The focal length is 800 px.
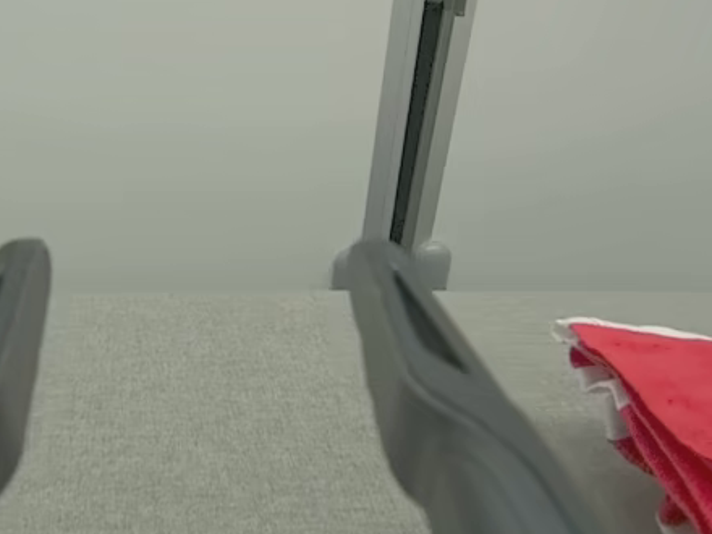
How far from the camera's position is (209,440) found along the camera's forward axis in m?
0.326

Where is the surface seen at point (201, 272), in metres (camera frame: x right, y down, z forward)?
(-0.158, 0.006, 0.789)

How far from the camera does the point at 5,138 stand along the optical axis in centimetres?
67.6

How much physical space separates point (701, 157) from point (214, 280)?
520mm

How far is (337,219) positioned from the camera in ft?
2.614

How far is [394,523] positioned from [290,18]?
1.665 feet

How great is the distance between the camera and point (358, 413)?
35.7 cm

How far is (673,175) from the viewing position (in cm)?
88.0

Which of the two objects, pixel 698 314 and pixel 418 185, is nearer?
pixel 698 314

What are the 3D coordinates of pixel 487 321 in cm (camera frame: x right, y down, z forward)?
(7.0, 2.9, 45.9)

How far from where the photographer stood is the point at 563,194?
86.2 centimetres

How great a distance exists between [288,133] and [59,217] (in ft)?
0.771

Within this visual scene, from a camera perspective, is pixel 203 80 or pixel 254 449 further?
pixel 203 80

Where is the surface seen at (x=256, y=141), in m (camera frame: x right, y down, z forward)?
(-0.095, -0.119, 0.737)

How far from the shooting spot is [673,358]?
303 millimetres

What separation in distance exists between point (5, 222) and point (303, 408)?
0.485m

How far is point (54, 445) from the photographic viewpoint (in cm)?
30.9

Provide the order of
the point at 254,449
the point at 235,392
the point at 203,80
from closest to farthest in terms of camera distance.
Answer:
the point at 254,449, the point at 235,392, the point at 203,80

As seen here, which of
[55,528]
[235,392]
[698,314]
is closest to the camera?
[55,528]

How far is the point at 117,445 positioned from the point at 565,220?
2.152ft

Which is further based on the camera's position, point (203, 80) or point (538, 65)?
point (538, 65)

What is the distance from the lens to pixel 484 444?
77 mm

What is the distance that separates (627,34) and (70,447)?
675mm
